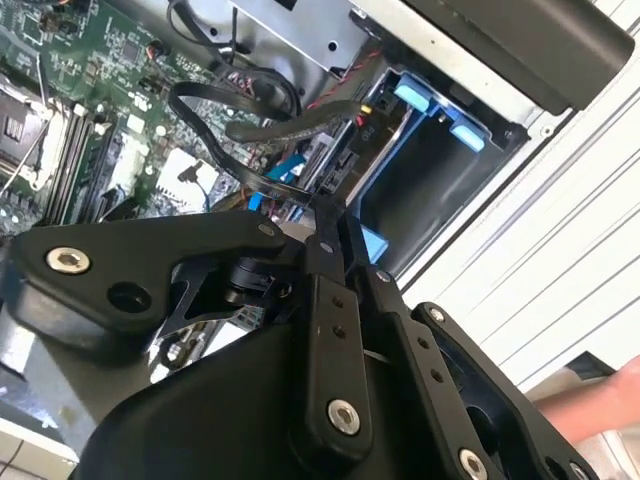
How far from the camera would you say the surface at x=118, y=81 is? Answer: 32.7cm
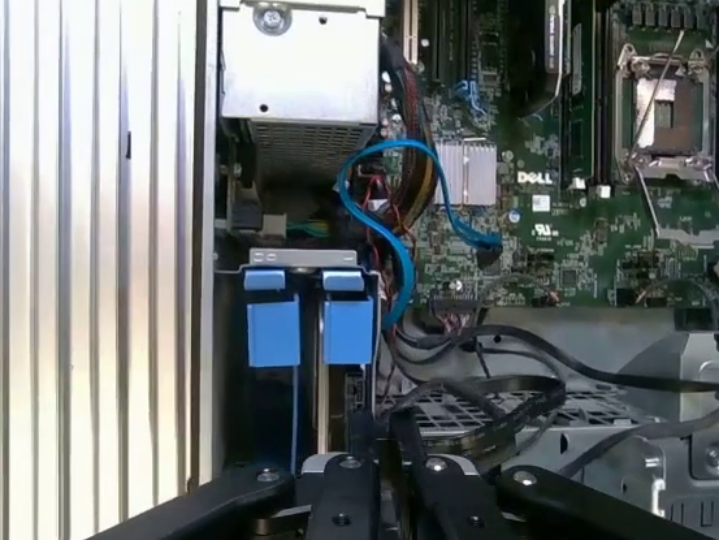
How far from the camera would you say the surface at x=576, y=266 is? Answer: 38.0cm
